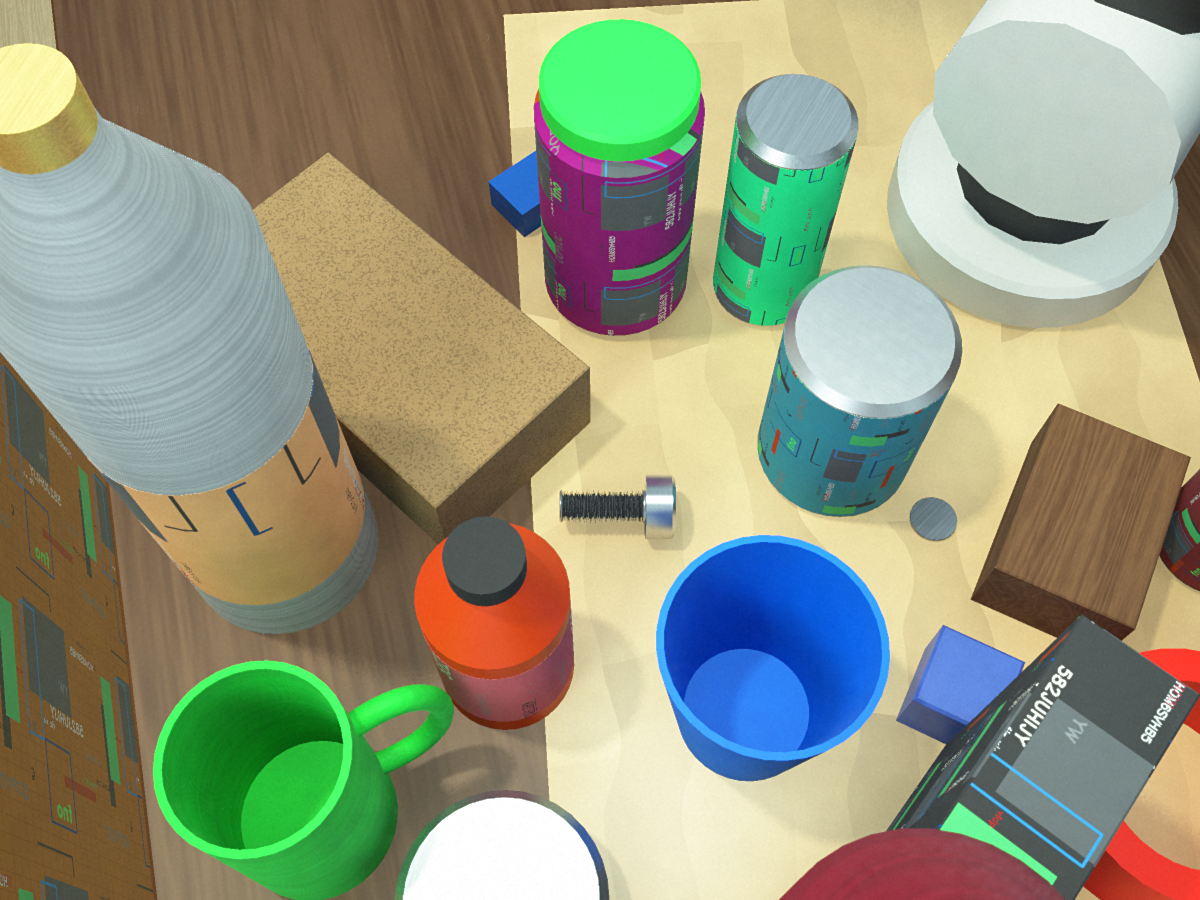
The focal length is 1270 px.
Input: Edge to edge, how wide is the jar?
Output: 7.0 centimeters
